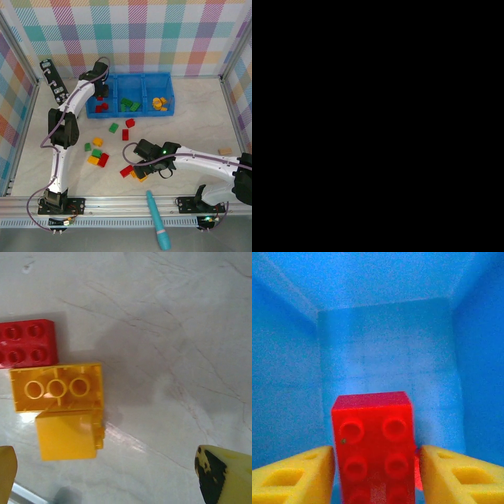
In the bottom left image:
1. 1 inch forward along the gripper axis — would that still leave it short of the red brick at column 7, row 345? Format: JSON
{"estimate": true}
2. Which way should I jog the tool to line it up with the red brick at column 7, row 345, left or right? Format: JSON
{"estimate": "left"}
